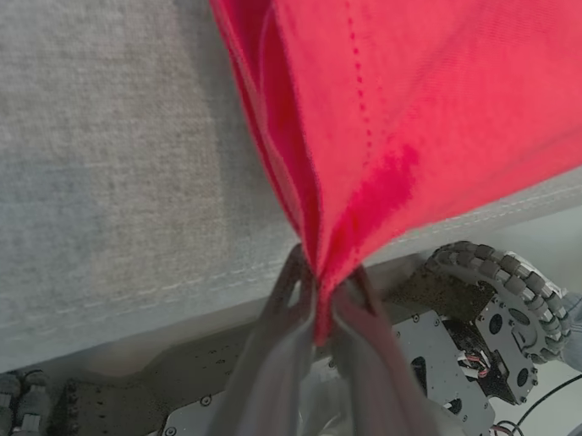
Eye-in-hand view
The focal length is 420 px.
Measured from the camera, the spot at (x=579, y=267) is 0.837 m away.
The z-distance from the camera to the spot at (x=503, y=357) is 0.479 m.
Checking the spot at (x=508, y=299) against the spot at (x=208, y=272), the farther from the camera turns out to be the spot at (x=508, y=299).
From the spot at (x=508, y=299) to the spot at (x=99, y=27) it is 0.498 m.
